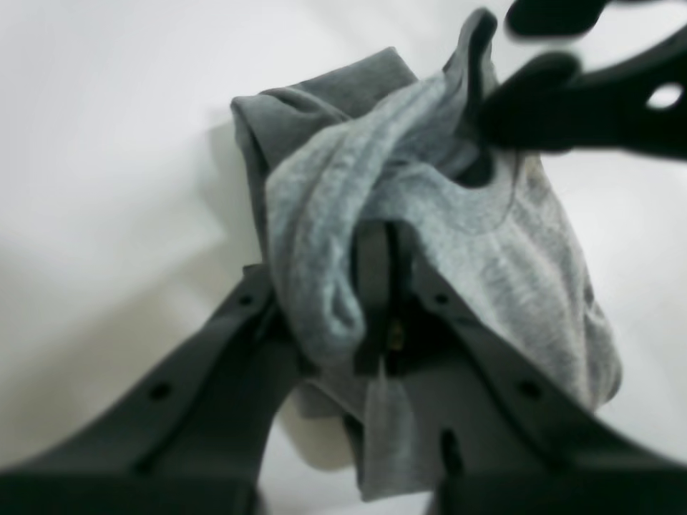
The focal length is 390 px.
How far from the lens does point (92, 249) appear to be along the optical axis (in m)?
0.219

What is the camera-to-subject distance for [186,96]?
0.786 ft

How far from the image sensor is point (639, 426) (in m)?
0.218

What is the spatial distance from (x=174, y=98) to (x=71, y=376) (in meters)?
0.168

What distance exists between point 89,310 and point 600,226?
0.303 m

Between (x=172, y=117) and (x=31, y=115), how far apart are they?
0.086 metres

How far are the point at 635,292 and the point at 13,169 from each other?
379 millimetres

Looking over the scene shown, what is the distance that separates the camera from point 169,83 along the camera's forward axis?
0.793ft

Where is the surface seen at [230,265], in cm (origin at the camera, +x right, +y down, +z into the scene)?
(-6.3, 0.4, 21.6)

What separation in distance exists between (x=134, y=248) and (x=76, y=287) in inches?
1.44

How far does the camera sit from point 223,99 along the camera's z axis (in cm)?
23.9

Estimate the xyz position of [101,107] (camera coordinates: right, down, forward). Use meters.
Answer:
(-0.146, -0.091, 0.238)

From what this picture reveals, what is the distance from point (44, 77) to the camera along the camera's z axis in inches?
9.55

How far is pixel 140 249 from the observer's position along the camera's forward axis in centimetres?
21.9

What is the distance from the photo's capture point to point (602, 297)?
0.759 ft

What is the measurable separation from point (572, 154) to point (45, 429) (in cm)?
33.8

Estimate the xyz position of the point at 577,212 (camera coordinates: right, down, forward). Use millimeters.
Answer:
(146, -28, 239)

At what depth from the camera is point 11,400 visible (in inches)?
7.82
